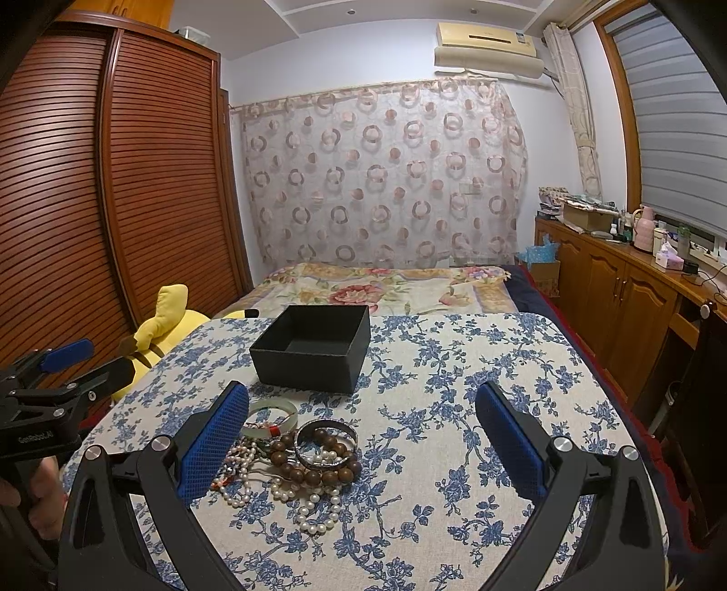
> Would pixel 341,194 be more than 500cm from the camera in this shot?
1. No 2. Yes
1
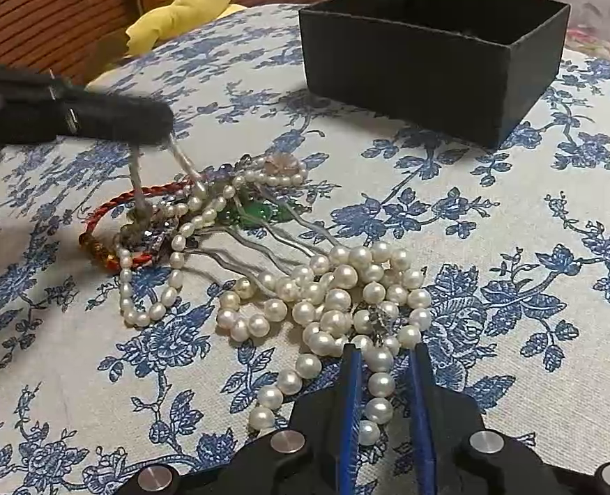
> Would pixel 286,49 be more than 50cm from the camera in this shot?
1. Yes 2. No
2
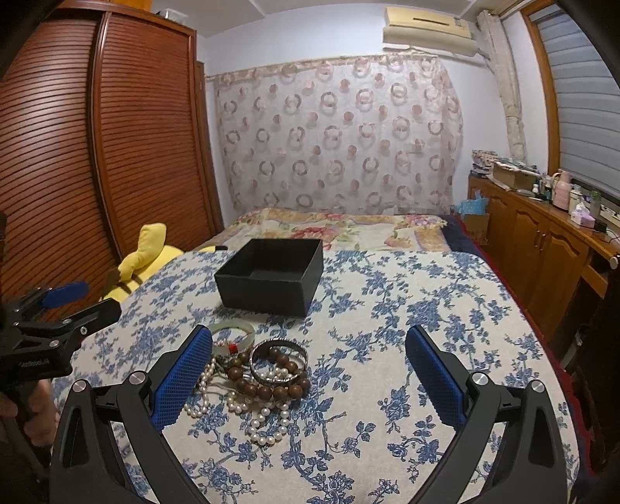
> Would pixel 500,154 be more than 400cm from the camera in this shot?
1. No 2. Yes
1
